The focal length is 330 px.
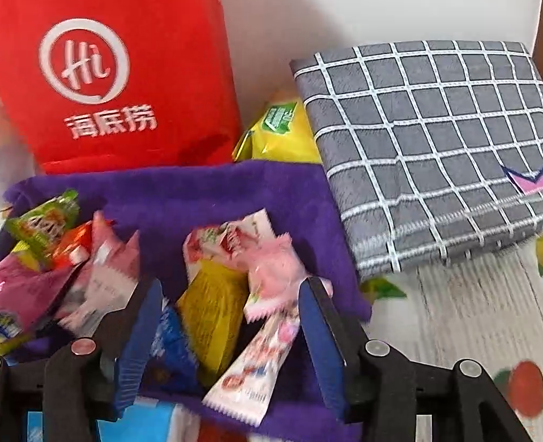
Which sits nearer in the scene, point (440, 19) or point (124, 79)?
point (124, 79)

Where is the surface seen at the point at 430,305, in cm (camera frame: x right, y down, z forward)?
(13.1, 6.9, 24.1)

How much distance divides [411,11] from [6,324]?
0.514 m

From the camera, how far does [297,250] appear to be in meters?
0.265

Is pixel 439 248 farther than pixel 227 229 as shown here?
No

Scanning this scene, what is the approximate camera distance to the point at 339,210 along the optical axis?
262mm

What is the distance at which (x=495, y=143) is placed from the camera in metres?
0.293

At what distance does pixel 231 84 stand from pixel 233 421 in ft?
0.996

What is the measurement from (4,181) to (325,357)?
398 millimetres

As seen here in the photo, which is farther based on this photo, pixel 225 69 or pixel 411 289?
pixel 225 69

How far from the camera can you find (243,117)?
16.05 inches

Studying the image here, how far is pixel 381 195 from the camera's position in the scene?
25.7cm

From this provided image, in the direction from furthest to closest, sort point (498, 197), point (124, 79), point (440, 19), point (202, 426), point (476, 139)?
point (440, 19) > point (476, 139) > point (498, 197) > point (124, 79) > point (202, 426)

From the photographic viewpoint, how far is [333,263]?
23.3 centimetres

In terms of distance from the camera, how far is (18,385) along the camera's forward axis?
0.057 m

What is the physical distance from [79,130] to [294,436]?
0.316m

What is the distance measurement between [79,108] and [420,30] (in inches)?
15.64

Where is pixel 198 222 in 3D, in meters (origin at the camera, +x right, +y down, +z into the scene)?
(-0.067, 0.002, 0.298)

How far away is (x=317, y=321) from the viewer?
9.7 cm

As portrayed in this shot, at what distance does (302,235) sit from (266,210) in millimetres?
43

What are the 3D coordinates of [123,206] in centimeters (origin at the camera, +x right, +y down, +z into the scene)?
(-15.1, -1.4, 31.4)

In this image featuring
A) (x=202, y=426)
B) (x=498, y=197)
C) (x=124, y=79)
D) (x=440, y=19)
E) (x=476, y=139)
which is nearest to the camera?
(x=202, y=426)

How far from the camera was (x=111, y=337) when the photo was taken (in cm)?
7.8
